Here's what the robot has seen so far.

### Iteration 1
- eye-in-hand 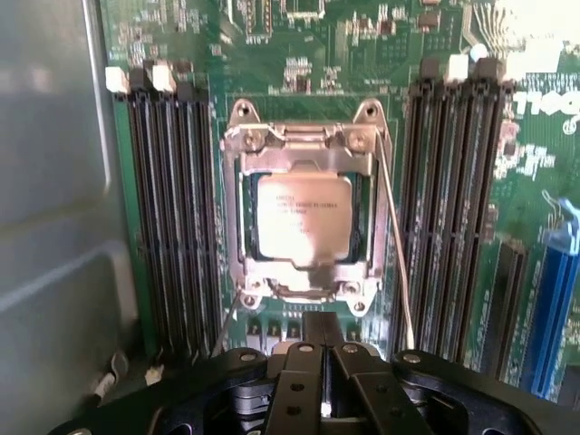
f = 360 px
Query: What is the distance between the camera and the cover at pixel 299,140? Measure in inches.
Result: 6.1 inches

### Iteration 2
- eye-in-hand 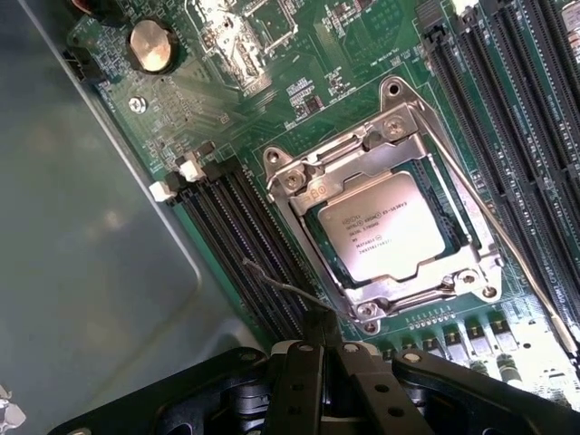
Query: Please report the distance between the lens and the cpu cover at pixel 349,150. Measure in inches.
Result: 5.5 inches
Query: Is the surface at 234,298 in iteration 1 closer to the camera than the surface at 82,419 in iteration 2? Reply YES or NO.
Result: NO

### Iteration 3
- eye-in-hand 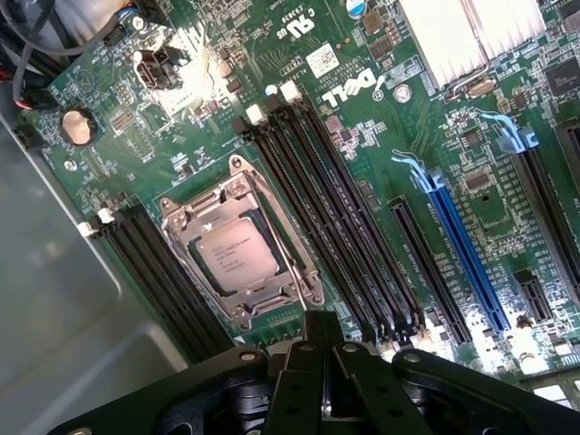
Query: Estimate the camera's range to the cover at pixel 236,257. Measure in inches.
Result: 8.3 inches
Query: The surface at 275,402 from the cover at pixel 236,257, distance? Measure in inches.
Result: 5.4 inches
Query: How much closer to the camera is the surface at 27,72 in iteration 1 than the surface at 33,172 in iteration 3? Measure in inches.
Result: 4.0 inches
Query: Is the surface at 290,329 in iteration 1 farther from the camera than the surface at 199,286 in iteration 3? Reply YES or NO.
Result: NO
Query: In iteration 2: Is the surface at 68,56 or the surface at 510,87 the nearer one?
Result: the surface at 510,87
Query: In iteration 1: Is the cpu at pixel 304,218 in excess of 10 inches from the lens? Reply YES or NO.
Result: NO
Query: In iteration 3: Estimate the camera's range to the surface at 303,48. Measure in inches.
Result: 6.8 inches
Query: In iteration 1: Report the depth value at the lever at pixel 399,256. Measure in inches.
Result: 6.5 inches
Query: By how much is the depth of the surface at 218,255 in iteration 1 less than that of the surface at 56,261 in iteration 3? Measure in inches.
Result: 1.3 inches
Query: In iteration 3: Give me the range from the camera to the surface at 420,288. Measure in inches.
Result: 7.9 inches
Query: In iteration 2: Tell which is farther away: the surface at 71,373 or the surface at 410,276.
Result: the surface at 410,276
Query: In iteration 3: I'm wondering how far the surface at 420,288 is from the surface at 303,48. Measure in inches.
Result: 5.6 inches
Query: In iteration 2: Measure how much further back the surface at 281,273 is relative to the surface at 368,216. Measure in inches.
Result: 1.1 inches
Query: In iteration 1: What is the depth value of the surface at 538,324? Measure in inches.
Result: 6.6 inches
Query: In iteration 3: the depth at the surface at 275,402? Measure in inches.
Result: 3.1 inches
